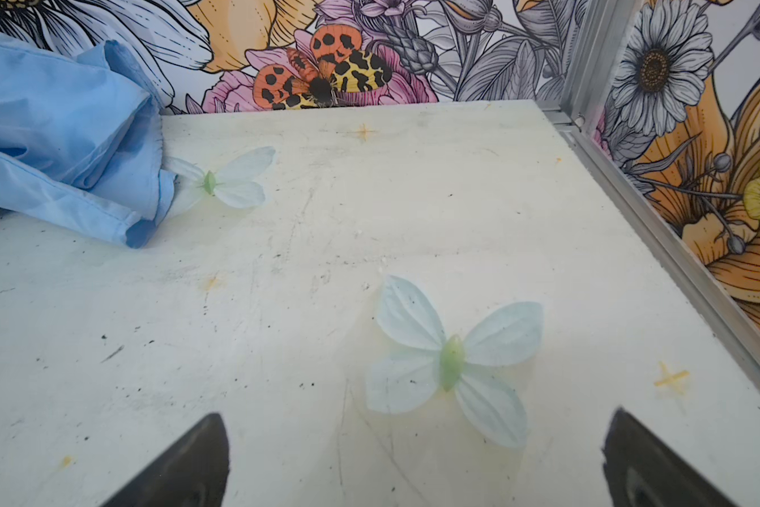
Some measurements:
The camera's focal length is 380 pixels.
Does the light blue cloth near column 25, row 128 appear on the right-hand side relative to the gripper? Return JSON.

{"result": false}

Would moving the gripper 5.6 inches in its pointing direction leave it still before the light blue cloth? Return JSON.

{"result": true}

